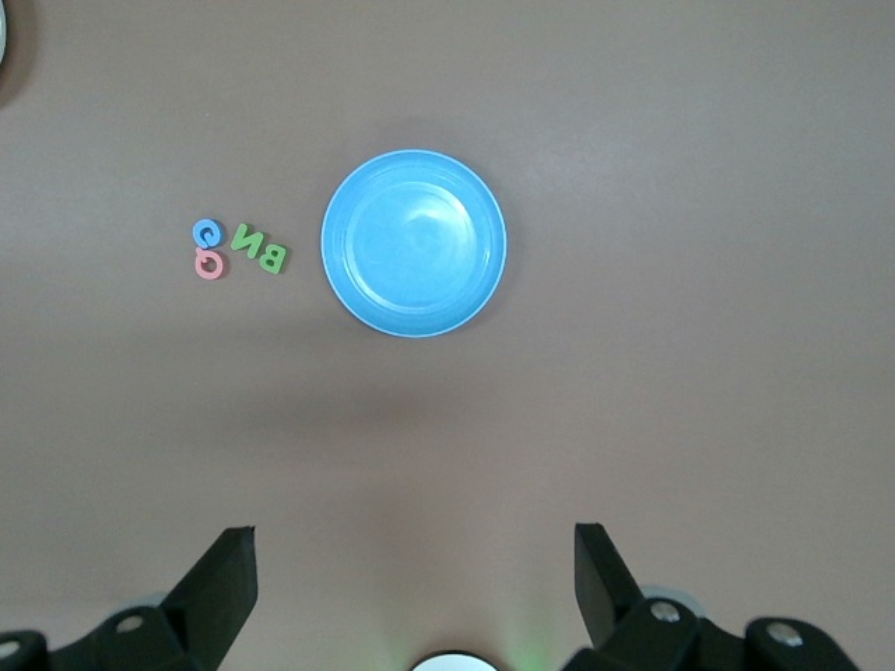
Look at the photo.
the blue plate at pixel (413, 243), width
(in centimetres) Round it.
20
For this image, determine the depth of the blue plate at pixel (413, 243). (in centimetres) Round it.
60
